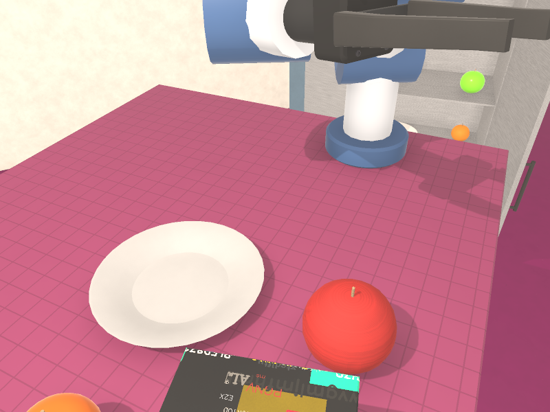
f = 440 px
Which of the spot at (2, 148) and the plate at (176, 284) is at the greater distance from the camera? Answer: spot at (2, 148)
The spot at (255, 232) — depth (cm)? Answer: 56.6
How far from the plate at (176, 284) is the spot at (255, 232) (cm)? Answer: 12.5
